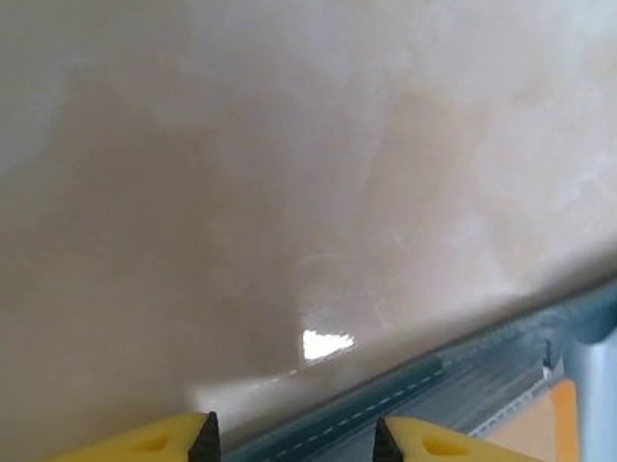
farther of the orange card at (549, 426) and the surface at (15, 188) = orange card at (549, 426)
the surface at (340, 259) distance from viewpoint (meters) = 0.10
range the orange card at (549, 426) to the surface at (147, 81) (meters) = 0.10
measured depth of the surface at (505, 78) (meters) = 0.10
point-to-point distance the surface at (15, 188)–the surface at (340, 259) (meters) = 0.05
